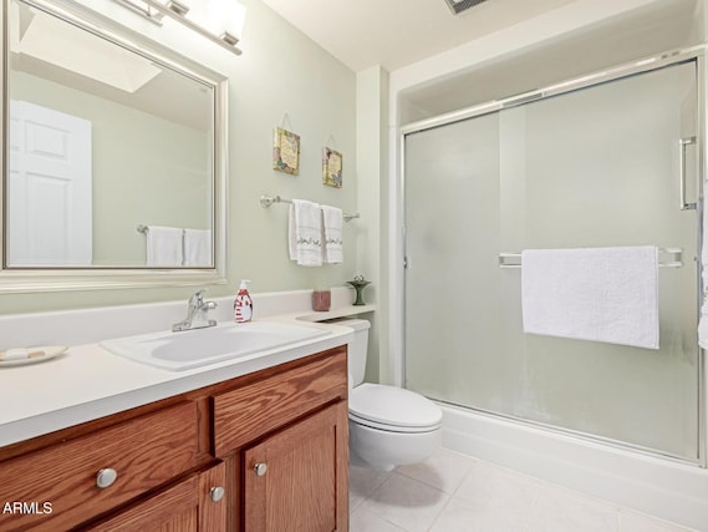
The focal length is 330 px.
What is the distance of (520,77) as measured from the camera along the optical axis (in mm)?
2027

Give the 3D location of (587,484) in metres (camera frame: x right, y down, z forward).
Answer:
(1.06, 0.98, 1.46)

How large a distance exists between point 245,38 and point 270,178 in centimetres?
61

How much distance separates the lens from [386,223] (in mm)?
2066

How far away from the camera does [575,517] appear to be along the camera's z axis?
4.35 ft

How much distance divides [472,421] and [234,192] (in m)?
1.68

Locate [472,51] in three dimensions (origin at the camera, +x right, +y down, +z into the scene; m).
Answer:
(0.65, -1.18, 1.79)

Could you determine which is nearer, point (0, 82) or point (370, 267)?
point (0, 82)

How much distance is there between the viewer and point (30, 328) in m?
0.90

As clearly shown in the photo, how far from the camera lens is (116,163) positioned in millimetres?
1081

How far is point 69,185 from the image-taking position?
0.99 m

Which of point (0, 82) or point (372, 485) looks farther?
point (372, 485)

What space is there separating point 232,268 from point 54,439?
90 cm

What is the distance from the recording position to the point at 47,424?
53cm

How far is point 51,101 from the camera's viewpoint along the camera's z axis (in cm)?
97

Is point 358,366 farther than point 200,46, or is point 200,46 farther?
point 358,366

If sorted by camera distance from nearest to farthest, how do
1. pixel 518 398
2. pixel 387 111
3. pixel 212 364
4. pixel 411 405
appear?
1. pixel 212 364
2. pixel 411 405
3. pixel 518 398
4. pixel 387 111

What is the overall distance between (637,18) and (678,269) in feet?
3.73

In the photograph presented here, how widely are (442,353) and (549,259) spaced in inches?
32.5

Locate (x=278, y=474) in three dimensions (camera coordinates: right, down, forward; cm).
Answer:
(-20, 56, 90)

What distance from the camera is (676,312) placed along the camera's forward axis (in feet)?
4.65

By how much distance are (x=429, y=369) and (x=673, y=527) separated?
1.18 metres

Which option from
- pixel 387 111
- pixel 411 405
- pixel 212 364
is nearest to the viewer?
pixel 212 364
